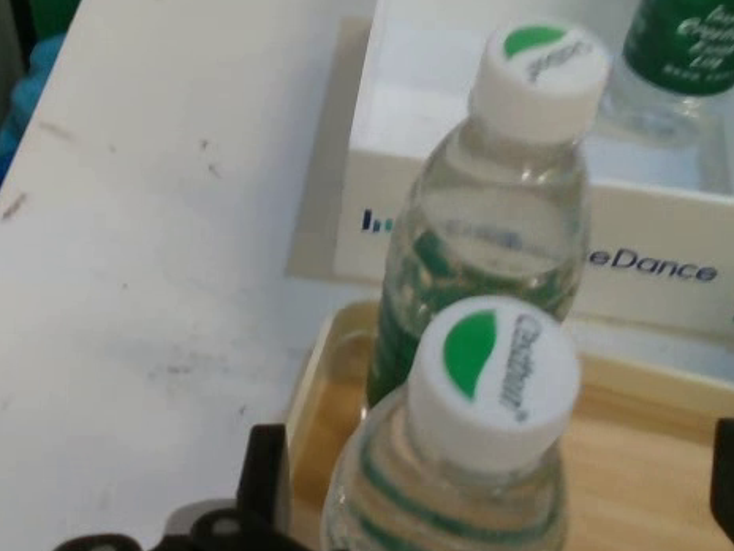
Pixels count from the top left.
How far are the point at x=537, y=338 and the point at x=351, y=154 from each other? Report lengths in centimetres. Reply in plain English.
About 21.0 cm.
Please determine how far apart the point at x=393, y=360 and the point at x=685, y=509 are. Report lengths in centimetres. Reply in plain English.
My estimate is 14.9 cm.
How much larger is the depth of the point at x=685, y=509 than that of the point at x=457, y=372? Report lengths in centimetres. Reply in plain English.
By about 20.4 cm.
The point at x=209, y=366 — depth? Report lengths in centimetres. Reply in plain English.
I'd estimate 41.0 cm.
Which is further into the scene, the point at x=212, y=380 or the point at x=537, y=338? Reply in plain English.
The point at x=212, y=380, I'd say.
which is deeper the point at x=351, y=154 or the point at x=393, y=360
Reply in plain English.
Probably the point at x=351, y=154.
